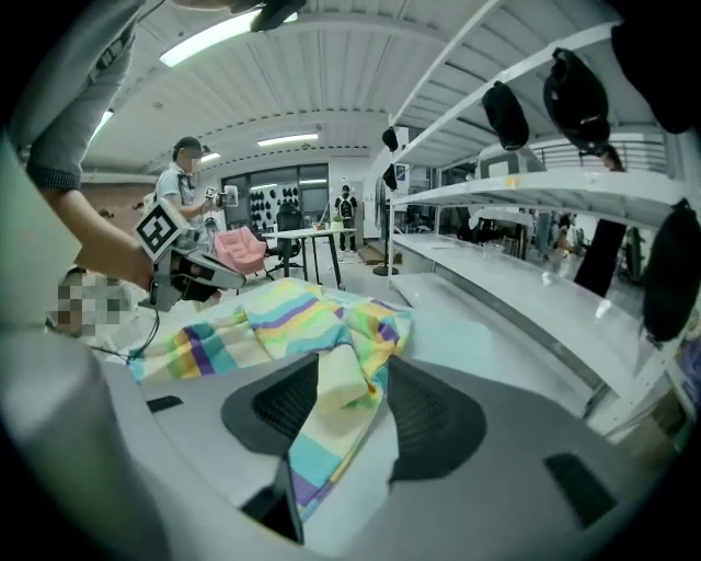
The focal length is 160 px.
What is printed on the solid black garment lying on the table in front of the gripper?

The garment on the table is not solid black; it has multicoloured stripes, including yellow, purple and turquoise.

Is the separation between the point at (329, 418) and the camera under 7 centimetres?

nope

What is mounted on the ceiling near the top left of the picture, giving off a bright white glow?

It is a long, bright ceiling light.

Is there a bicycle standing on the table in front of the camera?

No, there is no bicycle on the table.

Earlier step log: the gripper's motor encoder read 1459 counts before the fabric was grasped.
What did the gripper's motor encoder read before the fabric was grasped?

The motor encoder read 1459 counts.

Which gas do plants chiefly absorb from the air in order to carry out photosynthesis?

Plants chiefly absorb carbon dioxide for photosynthesis.

